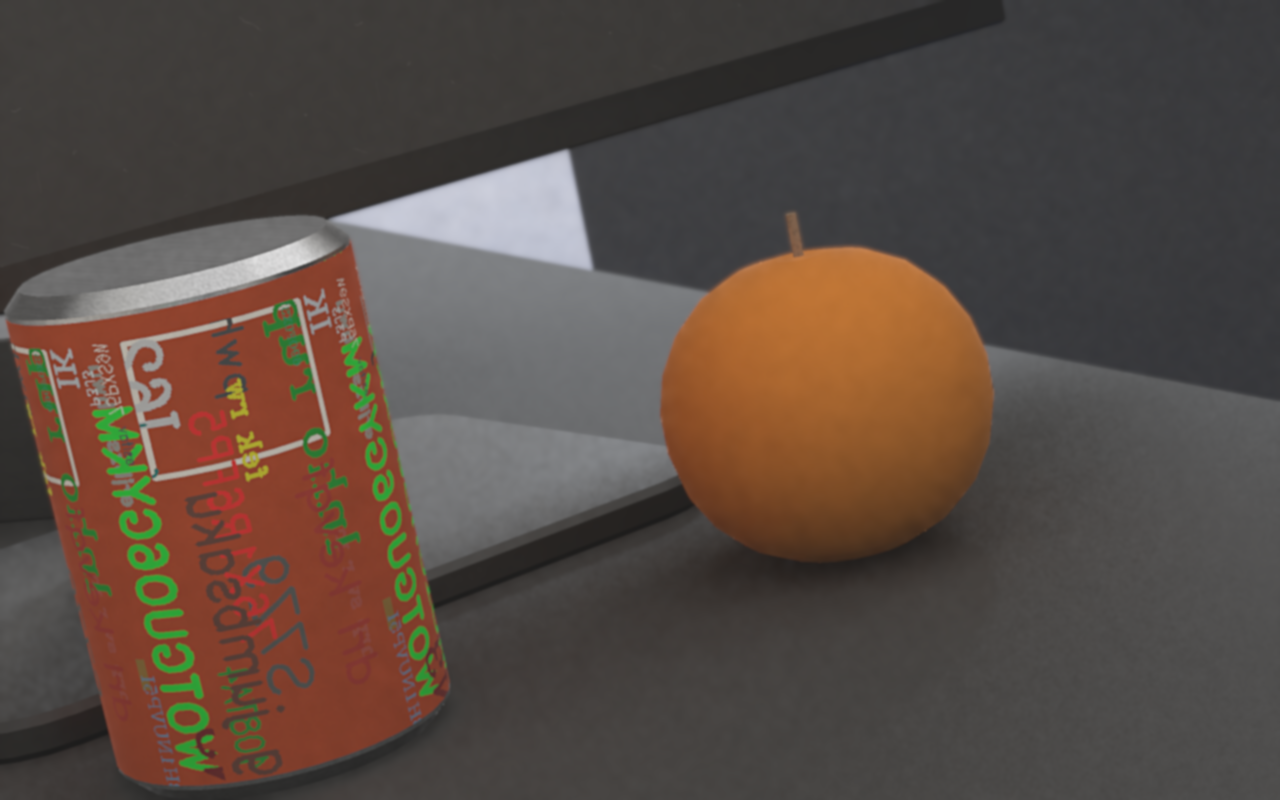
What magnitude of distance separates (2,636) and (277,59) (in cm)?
16.7

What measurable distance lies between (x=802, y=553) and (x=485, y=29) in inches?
8.17

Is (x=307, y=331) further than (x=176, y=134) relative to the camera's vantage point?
No

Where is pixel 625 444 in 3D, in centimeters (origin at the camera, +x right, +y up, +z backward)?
(-0.4, -1.2, -79.6)

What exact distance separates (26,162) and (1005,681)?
29.4 cm

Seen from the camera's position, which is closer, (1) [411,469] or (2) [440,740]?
(2) [440,740]

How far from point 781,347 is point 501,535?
0.373 feet

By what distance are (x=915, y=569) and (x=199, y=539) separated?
0.565 ft

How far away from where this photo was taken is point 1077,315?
1358 millimetres

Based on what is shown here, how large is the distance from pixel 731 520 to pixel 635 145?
1109 mm

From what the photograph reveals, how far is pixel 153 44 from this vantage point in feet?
2.439

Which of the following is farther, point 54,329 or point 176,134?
point 176,134

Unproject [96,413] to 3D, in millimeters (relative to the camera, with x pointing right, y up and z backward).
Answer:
(-110, -3, -584)

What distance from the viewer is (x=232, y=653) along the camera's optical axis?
59.1 cm

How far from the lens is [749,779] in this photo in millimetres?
554

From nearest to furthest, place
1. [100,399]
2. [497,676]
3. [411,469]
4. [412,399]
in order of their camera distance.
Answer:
1. [100,399]
2. [497,676]
3. [411,469]
4. [412,399]

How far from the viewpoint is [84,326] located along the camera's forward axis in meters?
0.578

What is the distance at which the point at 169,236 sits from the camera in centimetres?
63.9

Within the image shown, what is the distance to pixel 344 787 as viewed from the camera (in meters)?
0.596

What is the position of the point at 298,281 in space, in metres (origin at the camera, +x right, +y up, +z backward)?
(-0.069, 0.024, -0.587)

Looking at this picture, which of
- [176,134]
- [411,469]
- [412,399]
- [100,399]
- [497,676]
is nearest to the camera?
[100,399]

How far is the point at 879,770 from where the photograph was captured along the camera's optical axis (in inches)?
21.47

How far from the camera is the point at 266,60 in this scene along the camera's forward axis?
76.2cm
